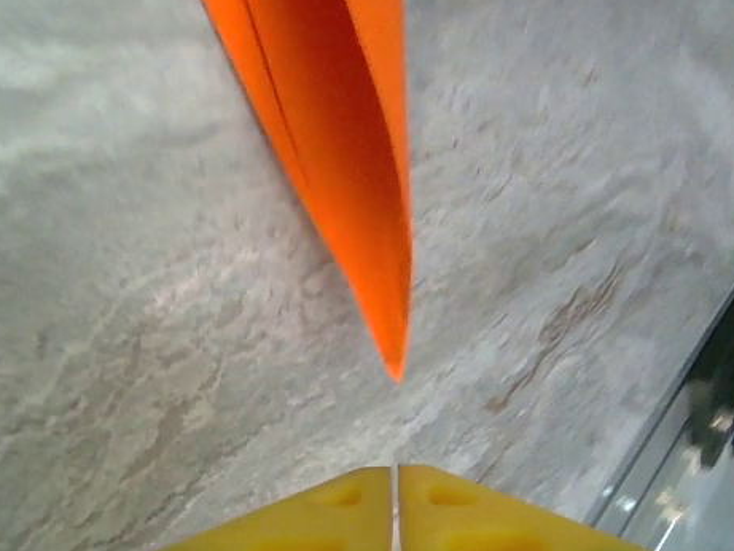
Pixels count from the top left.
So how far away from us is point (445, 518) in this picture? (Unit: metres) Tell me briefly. The depth is 0.073 m.
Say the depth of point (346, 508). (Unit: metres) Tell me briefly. The depth is 0.077 m.
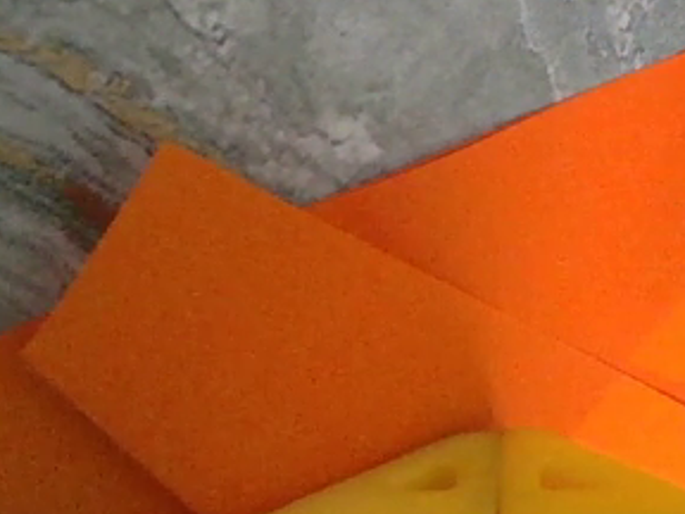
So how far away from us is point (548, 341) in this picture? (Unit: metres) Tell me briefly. The depth is 0.089 m.
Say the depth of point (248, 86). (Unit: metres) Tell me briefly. The depth is 0.071 m.
